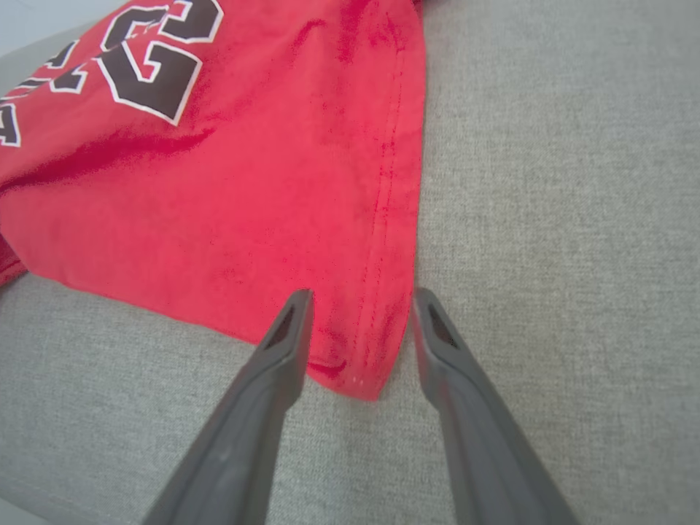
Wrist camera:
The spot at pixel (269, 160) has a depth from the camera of 17.8 cm.
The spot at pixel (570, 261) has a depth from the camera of 11.6 cm.
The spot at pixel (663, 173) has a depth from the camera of 11.7 cm.
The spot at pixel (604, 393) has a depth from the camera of 10.0 cm.
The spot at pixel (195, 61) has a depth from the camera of 20.3 cm.
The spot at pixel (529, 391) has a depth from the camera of 10.7 cm.
